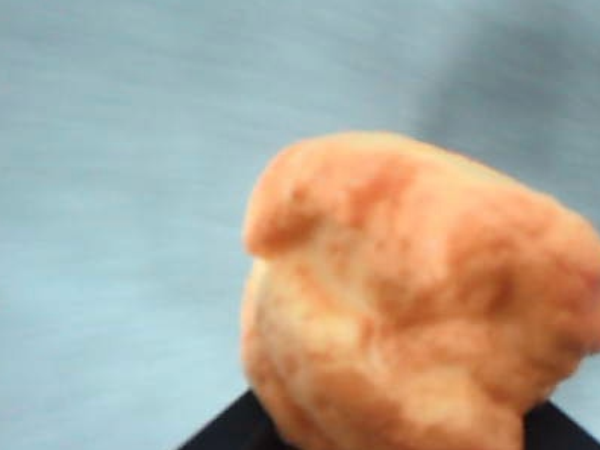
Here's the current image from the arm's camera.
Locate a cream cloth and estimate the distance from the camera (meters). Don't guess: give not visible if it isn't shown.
not visible

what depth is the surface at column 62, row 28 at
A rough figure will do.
0.19 meters

